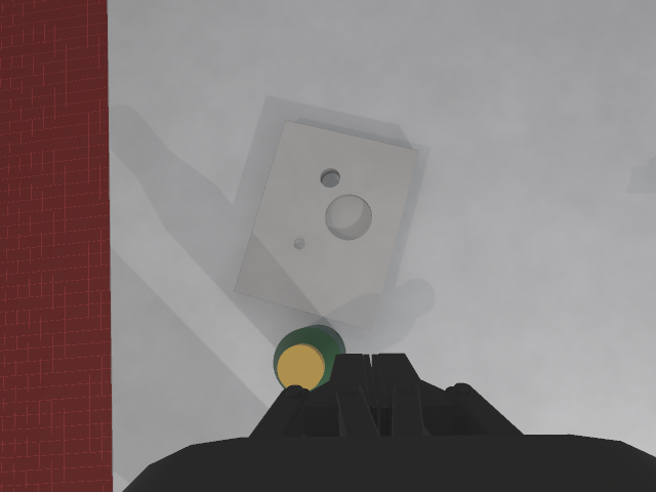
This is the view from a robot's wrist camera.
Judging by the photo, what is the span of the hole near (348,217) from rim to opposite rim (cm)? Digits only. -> 4
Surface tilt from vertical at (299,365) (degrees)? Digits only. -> 90
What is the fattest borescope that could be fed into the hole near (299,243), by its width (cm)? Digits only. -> 1
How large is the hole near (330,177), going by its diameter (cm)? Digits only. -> 2
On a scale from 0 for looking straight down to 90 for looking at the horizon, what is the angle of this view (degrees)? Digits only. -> 10
